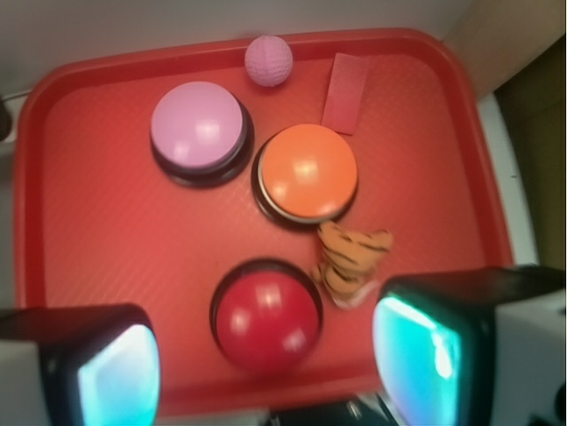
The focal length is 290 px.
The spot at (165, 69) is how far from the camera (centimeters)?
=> About 26.5 centimeters.
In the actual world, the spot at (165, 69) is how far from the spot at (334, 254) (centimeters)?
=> About 22.4 centimeters.
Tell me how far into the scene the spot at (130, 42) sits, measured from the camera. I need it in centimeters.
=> About 25.0 centimeters.
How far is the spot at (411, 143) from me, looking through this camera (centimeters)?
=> About 27.1 centimeters.
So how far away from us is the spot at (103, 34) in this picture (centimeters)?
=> About 23.8 centimeters.
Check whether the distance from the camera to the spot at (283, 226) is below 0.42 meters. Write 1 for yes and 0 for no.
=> 1
